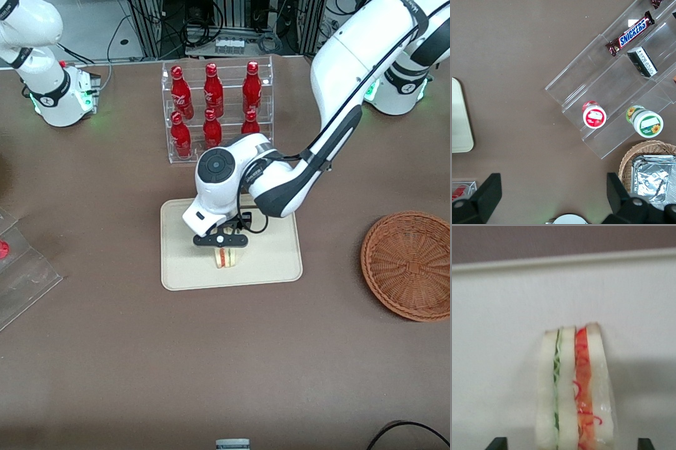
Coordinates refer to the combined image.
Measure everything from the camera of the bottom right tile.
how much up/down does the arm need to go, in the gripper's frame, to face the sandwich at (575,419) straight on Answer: A correction of 2.0 centimeters up.
